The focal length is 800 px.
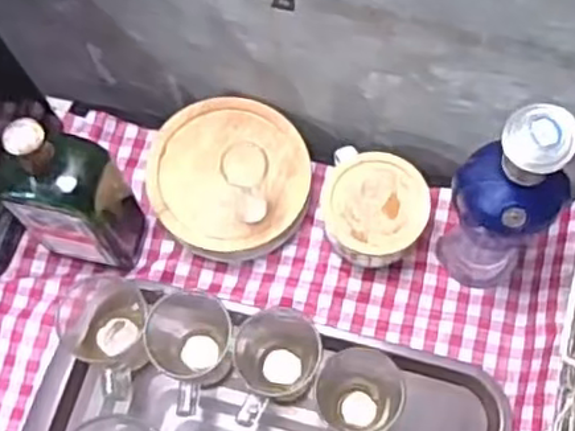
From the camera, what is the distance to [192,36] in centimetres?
72.0

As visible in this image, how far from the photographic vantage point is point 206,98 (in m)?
0.810

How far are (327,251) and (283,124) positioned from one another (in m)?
0.131

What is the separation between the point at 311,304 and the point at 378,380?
0.110m

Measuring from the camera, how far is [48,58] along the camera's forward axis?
0.835m

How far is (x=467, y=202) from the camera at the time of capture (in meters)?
0.640

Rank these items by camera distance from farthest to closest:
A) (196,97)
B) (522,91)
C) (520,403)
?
(196,97) > (520,403) > (522,91)

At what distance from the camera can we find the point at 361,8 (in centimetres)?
62.0

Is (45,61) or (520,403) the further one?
(45,61)

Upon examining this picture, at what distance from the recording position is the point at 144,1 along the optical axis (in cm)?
69.5

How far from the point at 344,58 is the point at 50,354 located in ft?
1.269

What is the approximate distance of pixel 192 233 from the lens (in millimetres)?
755

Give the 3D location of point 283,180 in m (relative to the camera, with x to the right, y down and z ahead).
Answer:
(-0.003, -0.033, 0.780)

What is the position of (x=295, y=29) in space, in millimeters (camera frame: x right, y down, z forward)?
(7, -152, 672)

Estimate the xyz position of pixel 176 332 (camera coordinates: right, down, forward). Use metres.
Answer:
(-0.101, 0.107, 0.738)

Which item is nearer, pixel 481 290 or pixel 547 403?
pixel 547 403

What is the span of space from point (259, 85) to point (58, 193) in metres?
0.218

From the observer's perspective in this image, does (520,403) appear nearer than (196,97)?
Yes

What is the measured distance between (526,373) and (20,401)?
47.4cm

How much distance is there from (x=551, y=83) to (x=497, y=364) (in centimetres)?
27.5

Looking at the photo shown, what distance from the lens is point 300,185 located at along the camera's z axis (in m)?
0.777

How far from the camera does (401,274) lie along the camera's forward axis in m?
0.780

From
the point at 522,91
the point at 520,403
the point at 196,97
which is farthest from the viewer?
the point at 196,97
